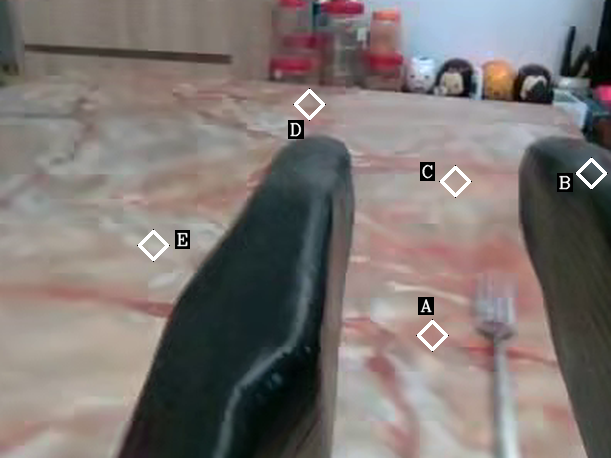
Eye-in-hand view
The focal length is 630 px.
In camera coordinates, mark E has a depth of 46.5 centimetres.
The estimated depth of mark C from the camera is 61.1 centimetres.
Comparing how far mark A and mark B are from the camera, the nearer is mark B.
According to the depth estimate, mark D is 91.6 centimetres from the camera.
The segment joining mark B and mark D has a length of 85.9 centimetres.
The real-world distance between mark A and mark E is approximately 21.7 centimetres.
